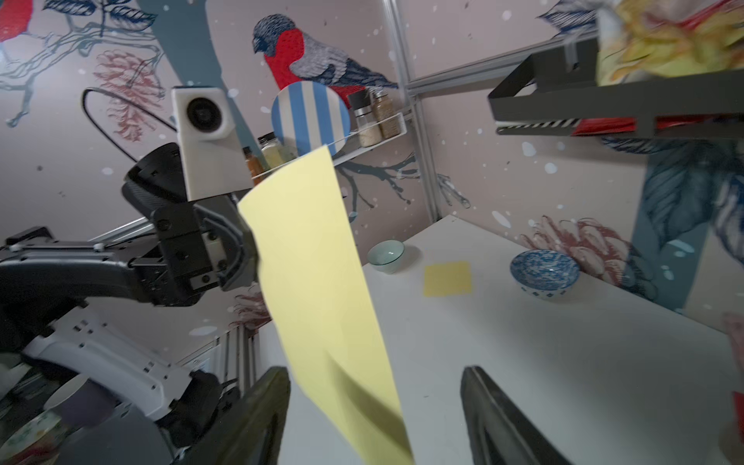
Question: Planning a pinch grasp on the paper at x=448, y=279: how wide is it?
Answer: About 117 millimeters.

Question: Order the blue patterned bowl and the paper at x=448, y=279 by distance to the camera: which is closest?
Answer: That's the blue patterned bowl.

